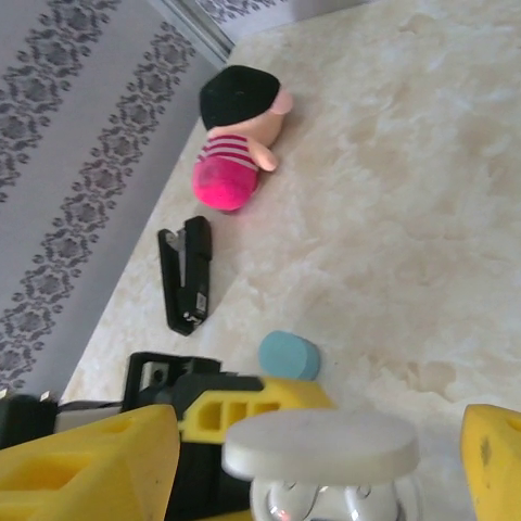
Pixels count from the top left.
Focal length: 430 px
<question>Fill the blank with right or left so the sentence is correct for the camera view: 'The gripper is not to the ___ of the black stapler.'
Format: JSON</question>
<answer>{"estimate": "left"}</answer>
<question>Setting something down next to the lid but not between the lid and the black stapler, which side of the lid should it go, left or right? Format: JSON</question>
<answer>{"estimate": "right"}</answer>
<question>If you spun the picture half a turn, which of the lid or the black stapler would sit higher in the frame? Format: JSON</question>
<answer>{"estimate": "the lid"}</answer>
